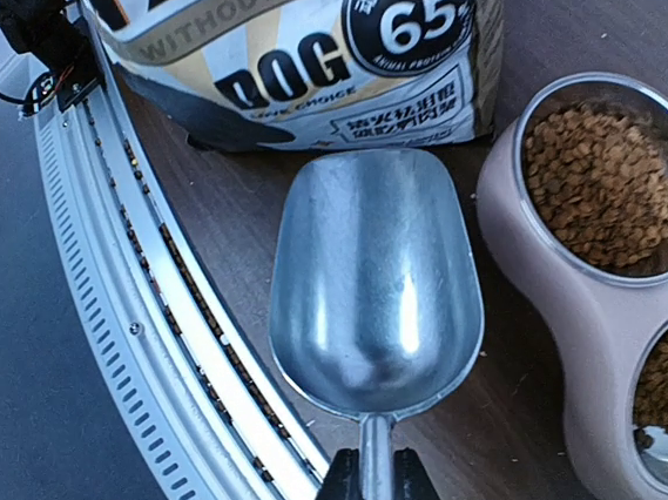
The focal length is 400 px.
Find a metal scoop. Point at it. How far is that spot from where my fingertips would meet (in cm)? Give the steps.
Where the fingertips would meet: pixel (377, 465), depth ≈ 9.2 cm
Metal scoop: pixel (377, 333), depth ≈ 11.2 cm
Forward = object depth - fingertip depth = 11.2 - 9.2 = 2.0 cm
Right of the fingertips ≈ 0.0 cm
Down from the fingertips ≈ -3.1 cm
Straight-line distance = sqrt(forward^2 + right^2 + down^2) = sqrt(2.0^2 + 0.0^2 + (-3.1)^2) = 3.7 cm
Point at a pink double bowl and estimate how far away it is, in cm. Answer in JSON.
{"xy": [606, 318], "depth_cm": 18.9}
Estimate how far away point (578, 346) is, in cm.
21.1
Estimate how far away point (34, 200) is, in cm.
32.8
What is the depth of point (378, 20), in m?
0.14
